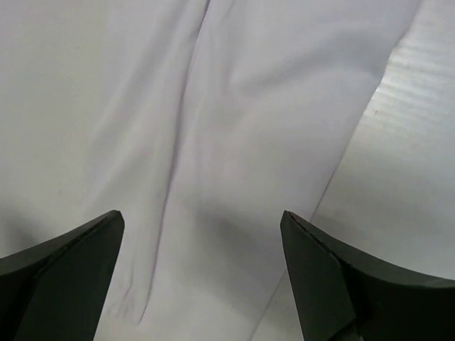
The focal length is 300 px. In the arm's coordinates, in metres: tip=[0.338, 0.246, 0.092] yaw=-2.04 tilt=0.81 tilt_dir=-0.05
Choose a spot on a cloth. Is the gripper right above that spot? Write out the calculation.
Cloth: at (234, 99)
Going straight down, the gripper lands at: (249, 190)
Offset right in the image ≈ -0.013 m
Offset up in the image ≈ 0.067 m
Image right, in the arm's axes = (cos(yaw), sin(yaw)) = (cos(-2.04), sin(-2.04)) = (-0.452, -0.892)
Image up, in the arm's axes = (-sin(yaw), cos(yaw)) = (0.892, -0.452)
Move = offset right * image right + offset up * image up = -0.013 * (-0.452, -0.892) + 0.067 * (0.892, -0.452) = (0.066, -0.019) m
Target = tip + move = (0.338, 0.246) + (0.066, -0.019) = (0.404, 0.227) m
Distance to move = sqrt(0.066^2 + (-0.019)^2) = 0.069 m
Lined up (within 0.02 m)? 0.069 >= 0.02, so no
